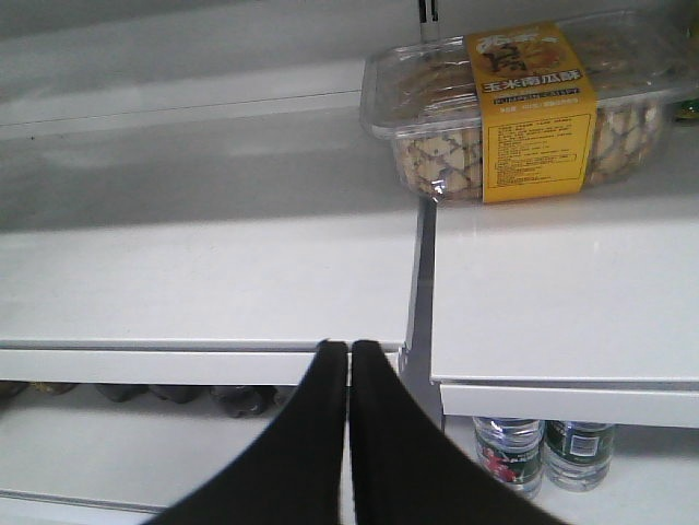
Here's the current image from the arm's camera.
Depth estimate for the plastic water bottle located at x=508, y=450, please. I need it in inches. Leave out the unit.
17.6
